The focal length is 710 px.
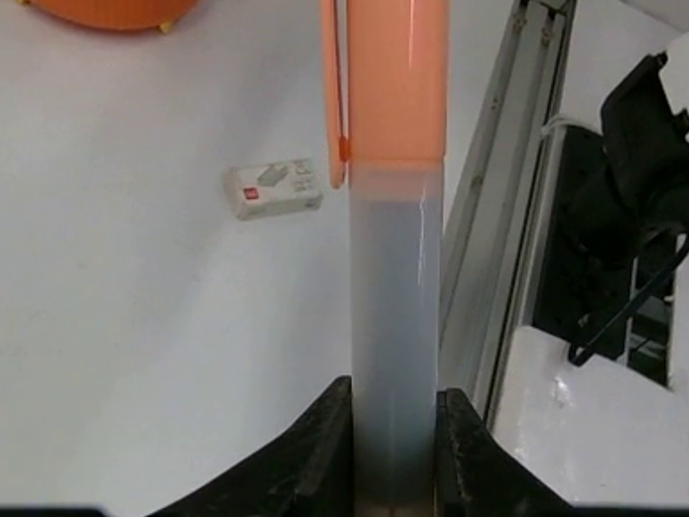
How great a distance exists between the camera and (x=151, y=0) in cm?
47.5

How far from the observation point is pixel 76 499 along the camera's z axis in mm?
352

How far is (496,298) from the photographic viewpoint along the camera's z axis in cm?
48.8

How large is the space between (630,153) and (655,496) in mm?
222

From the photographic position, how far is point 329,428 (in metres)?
0.112

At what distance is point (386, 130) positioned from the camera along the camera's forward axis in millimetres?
104

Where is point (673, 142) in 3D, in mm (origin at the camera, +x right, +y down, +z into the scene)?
(187, -66, 388)

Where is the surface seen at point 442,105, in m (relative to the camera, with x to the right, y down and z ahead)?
(0.015, -0.023, 0.106)

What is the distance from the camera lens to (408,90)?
102mm

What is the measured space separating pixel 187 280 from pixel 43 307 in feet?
0.252

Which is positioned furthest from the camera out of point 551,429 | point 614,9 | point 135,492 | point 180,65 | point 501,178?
point 614,9

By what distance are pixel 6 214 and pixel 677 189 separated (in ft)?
1.258

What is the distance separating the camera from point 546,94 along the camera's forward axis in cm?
61.6

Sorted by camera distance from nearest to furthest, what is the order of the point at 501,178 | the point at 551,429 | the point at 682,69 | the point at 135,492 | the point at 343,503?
the point at 343,503
the point at 135,492
the point at 682,69
the point at 551,429
the point at 501,178

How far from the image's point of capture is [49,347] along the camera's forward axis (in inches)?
15.24

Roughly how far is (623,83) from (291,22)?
0.255 meters

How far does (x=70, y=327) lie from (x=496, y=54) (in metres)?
0.408

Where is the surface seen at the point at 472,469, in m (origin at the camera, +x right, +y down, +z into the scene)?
(0.017, 0.029, 0.092)

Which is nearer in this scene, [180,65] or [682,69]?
[682,69]

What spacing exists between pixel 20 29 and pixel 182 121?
114 millimetres

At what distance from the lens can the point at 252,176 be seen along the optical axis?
1.502 feet

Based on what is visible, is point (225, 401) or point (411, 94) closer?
point (411, 94)

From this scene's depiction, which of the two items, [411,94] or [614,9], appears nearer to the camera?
[411,94]
